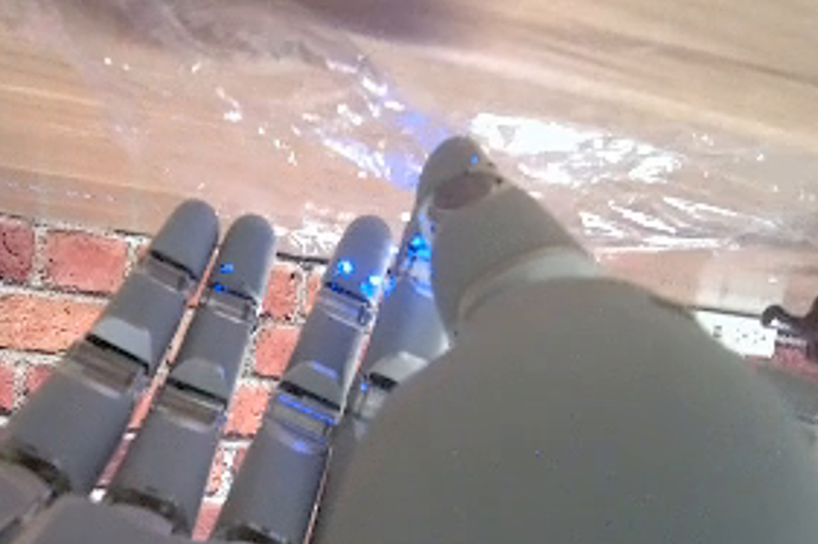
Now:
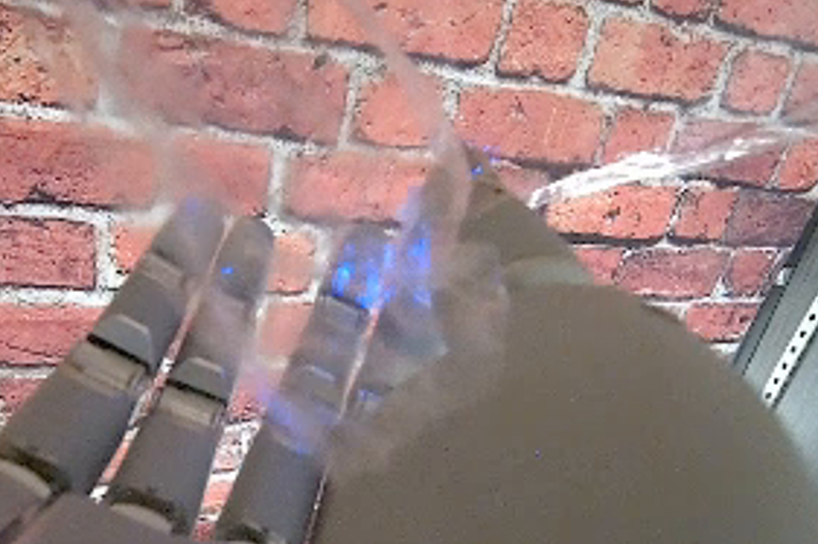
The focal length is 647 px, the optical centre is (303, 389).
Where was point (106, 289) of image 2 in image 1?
out of view
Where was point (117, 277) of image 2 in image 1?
out of view
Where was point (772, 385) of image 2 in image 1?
out of view
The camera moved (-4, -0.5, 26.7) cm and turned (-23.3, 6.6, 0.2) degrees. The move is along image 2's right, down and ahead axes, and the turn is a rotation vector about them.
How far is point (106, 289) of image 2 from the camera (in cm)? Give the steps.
In image 1: out of view, so can't triangulate
Depth: about 55.7 cm
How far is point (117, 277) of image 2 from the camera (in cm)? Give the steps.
In image 1: out of view, so can't triangulate
Depth: about 55.7 cm
